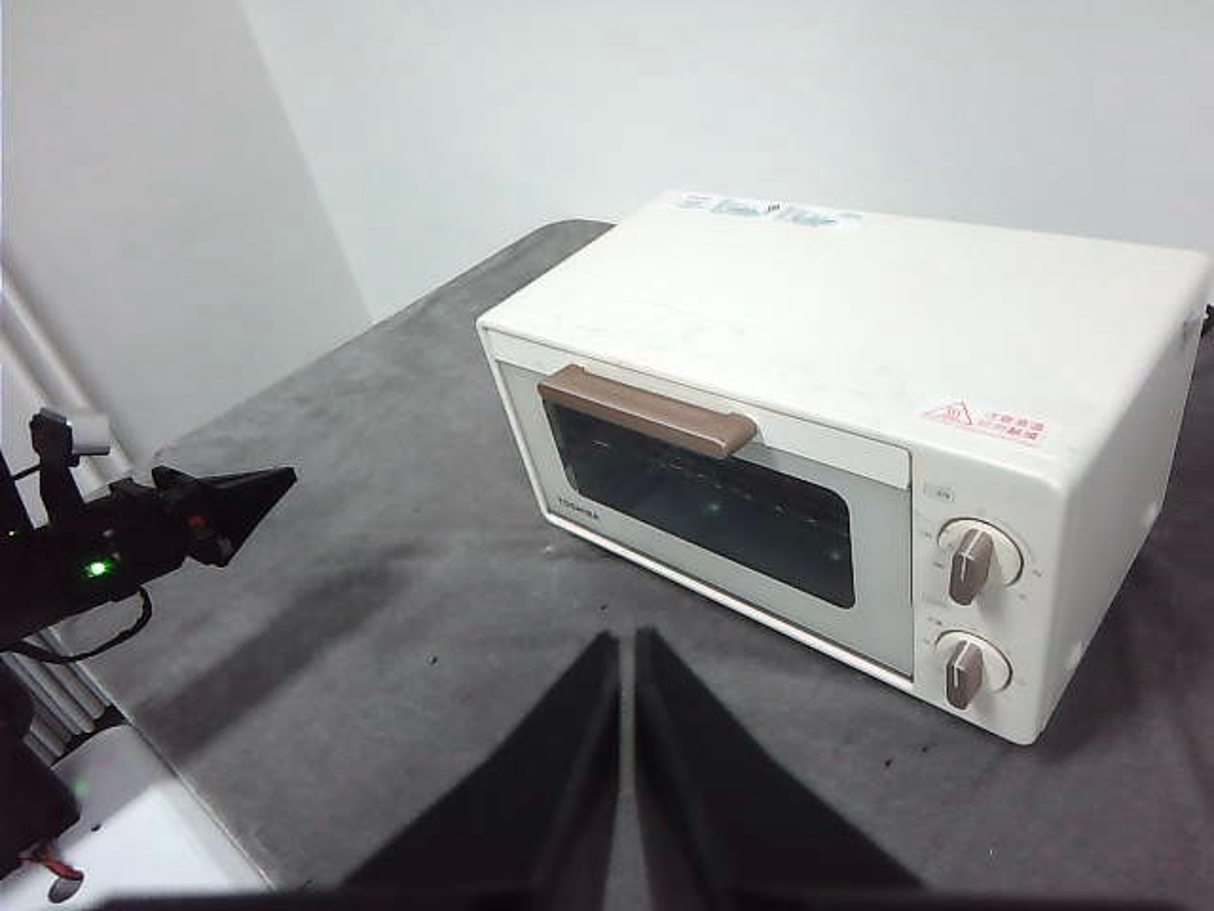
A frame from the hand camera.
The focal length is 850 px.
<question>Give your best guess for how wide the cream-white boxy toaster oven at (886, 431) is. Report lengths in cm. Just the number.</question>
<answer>26.9</answer>
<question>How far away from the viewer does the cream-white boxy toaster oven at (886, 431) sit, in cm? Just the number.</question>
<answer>37.8</answer>
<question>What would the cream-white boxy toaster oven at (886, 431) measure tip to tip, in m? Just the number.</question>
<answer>0.388</answer>
